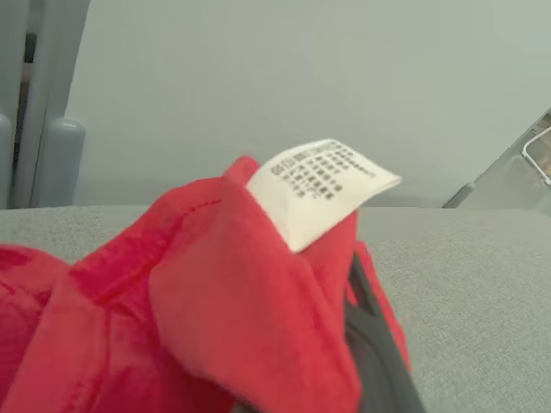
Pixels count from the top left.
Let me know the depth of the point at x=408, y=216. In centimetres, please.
Roughly 45.1 centimetres from the viewpoint.

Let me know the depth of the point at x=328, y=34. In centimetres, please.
Roughly 52.5 centimetres from the viewpoint.

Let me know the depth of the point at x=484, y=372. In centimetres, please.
Roughly 29.6 centimetres from the viewpoint.

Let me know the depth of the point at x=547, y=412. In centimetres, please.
Roughly 29.7 centimetres from the viewpoint.

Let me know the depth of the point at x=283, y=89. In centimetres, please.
Roughly 56.7 centimetres from the viewpoint.

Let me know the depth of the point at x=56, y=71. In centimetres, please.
Roughly 43.9 centimetres from the viewpoint.

